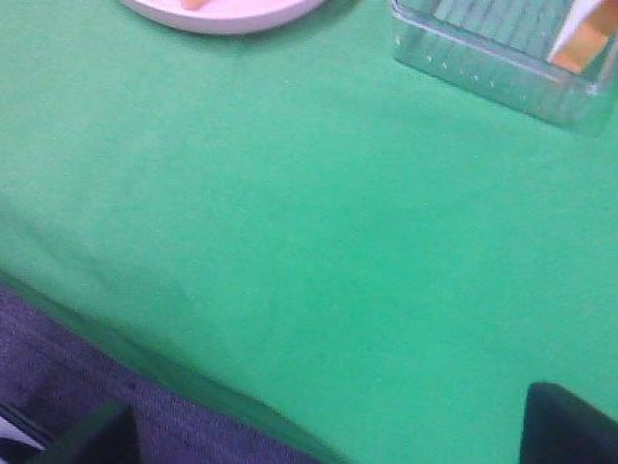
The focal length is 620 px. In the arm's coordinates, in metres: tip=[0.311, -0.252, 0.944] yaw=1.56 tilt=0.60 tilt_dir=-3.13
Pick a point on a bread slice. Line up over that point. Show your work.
Bread slice: pixel (586, 37)
Spot straight below the gripper: (313, 430)
Gap right in the image ≈ 0.158 m
Gap up in the image ≈ 0.224 m
Image right, in the arm's axes = (cos(yaw), sin(yaw)) = (cos(1.56), sin(1.56)) = (0.011, 1.000)
Image up, in the arm's axes = (-sin(yaw), cos(yaw)) = (-1.000, 0.011)
Move = gap right * image right + gap up * image up = 0.158 * (0.011, 1.000) + 0.224 * (-1.000, 0.011) = (-0.222, 0.160) m
Goal = tip + move = (0.311, -0.252) + (-0.222, 0.160) = (0.089, -0.092) m
Distance to move = sqrt((-0.222)^2 + 0.160^2) = 0.274 m
Lined up already (within 0.02 m)? 0.274 >= 0.02, so no
